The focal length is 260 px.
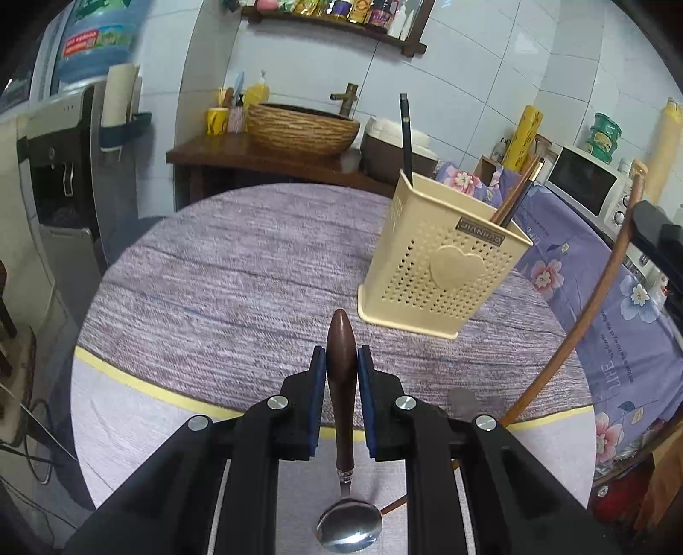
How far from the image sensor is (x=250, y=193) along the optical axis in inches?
17.53

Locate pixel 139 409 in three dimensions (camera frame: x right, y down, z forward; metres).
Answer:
(-0.160, 0.097, 0.144)

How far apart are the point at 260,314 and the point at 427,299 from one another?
172mm

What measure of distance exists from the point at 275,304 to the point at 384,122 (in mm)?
624

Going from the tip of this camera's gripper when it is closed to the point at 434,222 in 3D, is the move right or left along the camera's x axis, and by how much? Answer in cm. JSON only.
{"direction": "right", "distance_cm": 7.6}

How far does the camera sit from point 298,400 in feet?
0.270

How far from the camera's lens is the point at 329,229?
0.415m

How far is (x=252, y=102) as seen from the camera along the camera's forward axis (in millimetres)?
807

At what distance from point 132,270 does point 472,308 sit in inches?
15.68

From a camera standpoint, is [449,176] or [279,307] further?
[449,176]

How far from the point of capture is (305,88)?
0.855m

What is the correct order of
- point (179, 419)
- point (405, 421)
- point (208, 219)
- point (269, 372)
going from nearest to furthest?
point (405, 421) < point (179, 419) < point (269, 372) < point (208, 219)

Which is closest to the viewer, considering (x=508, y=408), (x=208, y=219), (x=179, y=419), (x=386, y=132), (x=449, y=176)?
(x=179, y=419)

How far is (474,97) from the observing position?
0.886m

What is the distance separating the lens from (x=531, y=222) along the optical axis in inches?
31.24

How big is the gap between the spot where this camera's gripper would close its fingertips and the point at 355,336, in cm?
13.9

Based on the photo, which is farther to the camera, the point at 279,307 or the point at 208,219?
the point at 208,219

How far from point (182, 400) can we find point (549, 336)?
0.541 metres

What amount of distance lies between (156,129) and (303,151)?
1.640ft

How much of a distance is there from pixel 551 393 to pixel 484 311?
0.173 m

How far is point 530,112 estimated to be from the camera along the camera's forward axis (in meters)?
0.743

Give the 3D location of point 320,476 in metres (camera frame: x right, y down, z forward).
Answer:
(-0.016, 0.139, 0.155)

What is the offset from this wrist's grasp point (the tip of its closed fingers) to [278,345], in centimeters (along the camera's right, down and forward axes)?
(-5.9, 1.9, 10.4)

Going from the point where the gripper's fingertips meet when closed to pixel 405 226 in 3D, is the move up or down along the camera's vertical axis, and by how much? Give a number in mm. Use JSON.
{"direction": "up", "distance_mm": 85}

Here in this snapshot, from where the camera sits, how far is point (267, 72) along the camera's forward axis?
0.783 m

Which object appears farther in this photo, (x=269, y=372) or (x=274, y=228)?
(x=274, y=228)

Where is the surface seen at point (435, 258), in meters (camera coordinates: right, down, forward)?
(0.085, -0.026, 0.226)
